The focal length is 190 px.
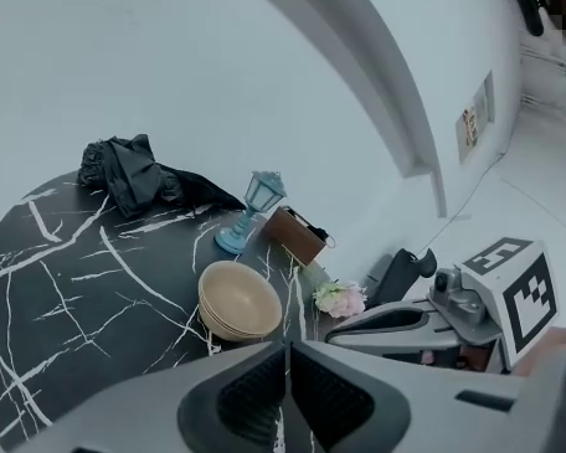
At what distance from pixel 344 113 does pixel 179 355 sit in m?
0.864

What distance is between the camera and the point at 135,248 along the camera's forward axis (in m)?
0.232

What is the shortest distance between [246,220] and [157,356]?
0.297 m

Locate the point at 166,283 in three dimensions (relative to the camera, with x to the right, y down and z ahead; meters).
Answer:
(-0.160, 0.075, 0.224)

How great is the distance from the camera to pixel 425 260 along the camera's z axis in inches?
44.53

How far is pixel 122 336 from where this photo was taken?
0.132 m

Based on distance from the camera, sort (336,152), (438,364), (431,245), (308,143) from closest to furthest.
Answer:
(438,364)
(308,143)
(336,152)
(431,245)

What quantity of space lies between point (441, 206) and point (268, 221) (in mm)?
1402

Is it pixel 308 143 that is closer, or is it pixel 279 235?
pixel 279 235

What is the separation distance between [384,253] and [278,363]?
1.424m

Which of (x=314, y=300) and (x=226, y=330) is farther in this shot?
(x=314, y=300)

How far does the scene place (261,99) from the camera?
55.1 centimetres

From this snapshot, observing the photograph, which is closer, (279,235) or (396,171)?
(279,235)

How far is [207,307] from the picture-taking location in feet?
0.623

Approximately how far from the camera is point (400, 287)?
1179 millimetres

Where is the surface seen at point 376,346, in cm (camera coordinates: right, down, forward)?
(7.0, 8.8, 11.3)

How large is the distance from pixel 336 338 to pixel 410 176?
121.1 centimetres

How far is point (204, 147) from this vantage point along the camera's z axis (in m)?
0.566

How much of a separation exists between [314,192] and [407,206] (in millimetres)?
672

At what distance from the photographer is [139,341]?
0.141 meters

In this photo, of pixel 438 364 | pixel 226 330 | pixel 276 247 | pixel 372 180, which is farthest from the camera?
pixel 372 180

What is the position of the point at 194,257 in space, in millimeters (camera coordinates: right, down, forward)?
(-155, 52, 304)

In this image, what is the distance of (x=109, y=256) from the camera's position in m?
0.192
